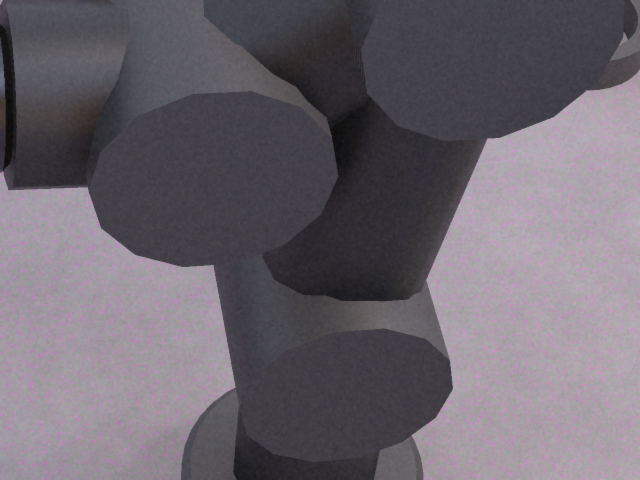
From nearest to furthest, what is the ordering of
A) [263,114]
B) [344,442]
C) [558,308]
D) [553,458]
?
1. [263,114]
2. [344,442]
3. [553,458]
4. [558,308]

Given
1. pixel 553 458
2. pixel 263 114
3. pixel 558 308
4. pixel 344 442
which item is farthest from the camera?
pixel 558 308

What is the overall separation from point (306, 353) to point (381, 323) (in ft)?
0.102

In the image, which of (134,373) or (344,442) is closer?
(344,442)

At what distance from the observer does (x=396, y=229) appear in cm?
60.7

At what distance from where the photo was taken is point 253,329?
646mm

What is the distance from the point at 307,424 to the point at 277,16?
7.47 inches

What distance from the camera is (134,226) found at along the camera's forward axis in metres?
0.579

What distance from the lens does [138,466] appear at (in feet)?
2.637

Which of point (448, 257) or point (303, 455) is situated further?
point (448, 257)

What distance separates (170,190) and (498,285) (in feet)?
1.222

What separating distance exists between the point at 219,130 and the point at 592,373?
381mm

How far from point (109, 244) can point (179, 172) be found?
1.135 ft

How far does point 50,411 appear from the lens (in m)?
0.821

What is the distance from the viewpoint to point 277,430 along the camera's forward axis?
664 millimetres

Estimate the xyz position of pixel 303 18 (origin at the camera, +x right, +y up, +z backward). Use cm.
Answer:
(-0.6, 7.4, -54.6)

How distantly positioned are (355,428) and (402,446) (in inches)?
4.54

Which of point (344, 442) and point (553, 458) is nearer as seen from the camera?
point (344, 442)

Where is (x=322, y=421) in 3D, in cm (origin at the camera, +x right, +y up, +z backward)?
(0.1, -7.4, -66.5)

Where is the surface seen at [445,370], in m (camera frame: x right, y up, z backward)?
(0.050, -0.052, -0.654)

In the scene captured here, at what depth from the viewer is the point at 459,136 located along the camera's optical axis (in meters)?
0.555

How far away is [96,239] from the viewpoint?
903mm

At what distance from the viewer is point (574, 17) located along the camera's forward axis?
1.718ft
